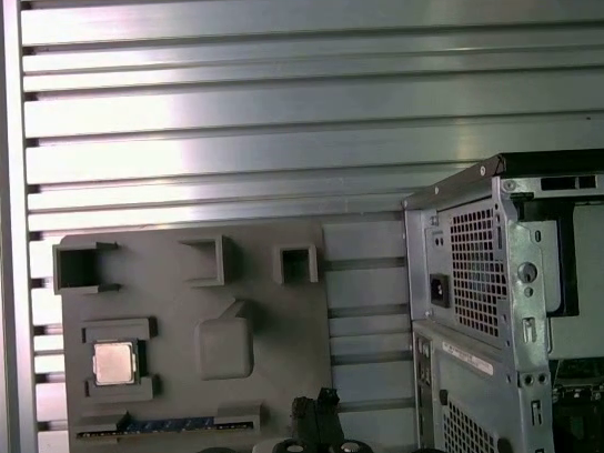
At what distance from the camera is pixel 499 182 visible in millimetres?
214

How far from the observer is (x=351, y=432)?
0.365m

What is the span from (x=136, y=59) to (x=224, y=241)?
18.3cm

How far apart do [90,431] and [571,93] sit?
0.491m

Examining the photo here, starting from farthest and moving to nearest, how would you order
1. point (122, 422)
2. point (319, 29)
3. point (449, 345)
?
point (319, 29) → point (122, 422) → point (449, 345)

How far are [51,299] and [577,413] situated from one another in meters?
0.447

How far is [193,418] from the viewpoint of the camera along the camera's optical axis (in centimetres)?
35.2

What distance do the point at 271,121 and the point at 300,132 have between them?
0.027 meters

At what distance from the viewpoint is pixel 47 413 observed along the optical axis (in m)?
0.354

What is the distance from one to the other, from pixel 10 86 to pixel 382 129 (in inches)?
12.70

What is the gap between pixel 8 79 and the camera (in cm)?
37.2

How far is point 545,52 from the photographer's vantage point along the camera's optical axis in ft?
1.304

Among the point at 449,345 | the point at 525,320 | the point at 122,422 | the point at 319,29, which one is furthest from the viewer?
the point at 319,29

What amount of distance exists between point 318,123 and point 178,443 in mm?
293

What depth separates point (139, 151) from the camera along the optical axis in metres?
0.375

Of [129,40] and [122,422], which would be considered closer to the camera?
[122,422]

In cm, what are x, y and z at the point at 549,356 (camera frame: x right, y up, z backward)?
(12.2, -6.5, -21.8)

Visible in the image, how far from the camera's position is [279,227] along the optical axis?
370 millimetres

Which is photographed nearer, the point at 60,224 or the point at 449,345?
the point at 449,345

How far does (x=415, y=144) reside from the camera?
0.386 m

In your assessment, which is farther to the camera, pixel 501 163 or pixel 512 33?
pixel 512 33

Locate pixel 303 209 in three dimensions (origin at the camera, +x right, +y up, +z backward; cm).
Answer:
(0.1, 1.4, -37.8)

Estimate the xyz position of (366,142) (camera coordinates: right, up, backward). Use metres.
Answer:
(0.056, 0.072, -0.384)
